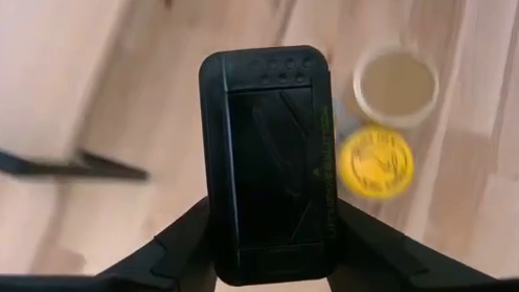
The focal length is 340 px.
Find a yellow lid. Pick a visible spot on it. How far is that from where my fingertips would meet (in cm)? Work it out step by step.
Where the fingertips would meet: at (269, 214), depth ~ 11.0 cm
Yellow lid: at (376, 163), depth ~ 22.6 cm
Ahead = object depth - fingertip depth = 22.6 - 11.0 = 11.6 cm
Right of the fingertips ~ 8.2 cm
Down from the fingertips ~ -1.3 cm
Distance = sqrt(ahead**2 + right**2 + down**2) = sqrt(11.6**2 + 8.2**2 + (-1.3)**2) = 14.3 cm
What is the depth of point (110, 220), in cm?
34.3
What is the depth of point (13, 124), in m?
0.208
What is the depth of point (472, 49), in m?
0.345
